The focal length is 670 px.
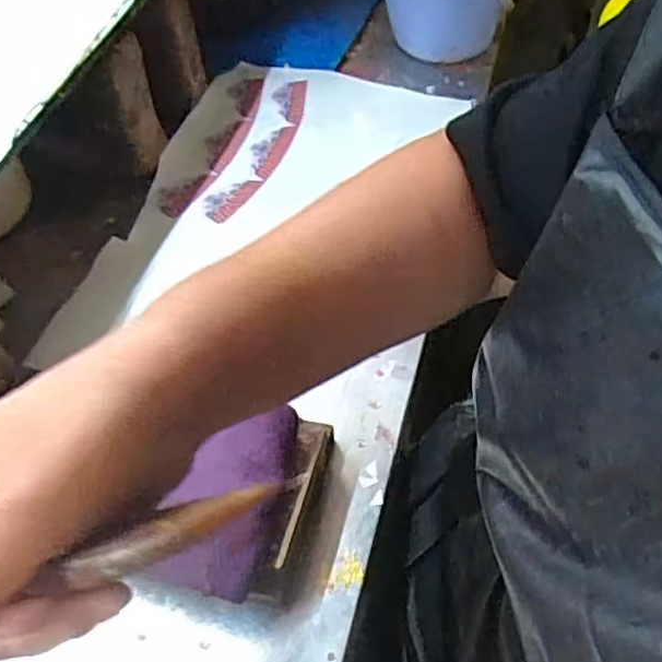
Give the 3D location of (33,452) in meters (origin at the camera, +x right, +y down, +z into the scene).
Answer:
(-0.081, 0.034, 0.192)

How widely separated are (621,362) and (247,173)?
47.5 centimetres

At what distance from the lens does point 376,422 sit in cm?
46.0

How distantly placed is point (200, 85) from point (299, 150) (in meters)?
0.125

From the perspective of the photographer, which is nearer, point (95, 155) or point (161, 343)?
point (161, 343)

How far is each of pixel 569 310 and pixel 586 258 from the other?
2.1cm

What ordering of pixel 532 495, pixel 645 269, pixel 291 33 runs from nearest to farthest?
pixel 645 269 → pixel 532 495 → pixel 291 33

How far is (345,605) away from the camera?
38.7 cm

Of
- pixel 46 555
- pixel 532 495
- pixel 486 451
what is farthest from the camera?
pixel 486 451

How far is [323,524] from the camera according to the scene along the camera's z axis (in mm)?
421

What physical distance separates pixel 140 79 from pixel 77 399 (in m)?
0.464

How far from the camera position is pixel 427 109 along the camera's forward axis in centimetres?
70.1

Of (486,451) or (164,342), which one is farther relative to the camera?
(486,451)

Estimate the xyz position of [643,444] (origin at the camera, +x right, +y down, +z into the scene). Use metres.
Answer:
(0.109, 0.039, 0.223)

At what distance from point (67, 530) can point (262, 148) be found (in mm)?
520

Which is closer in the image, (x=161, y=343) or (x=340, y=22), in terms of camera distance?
(x=161, y=343)

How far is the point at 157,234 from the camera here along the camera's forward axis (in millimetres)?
596

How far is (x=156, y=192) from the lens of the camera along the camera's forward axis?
0.619m

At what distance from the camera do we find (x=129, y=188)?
61.6 centimetres

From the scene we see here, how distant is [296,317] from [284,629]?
210 mm

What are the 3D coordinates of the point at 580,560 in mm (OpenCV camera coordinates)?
(97, 90, 249)

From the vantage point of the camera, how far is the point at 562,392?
25.6cm

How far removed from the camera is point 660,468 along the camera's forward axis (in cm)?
21.8
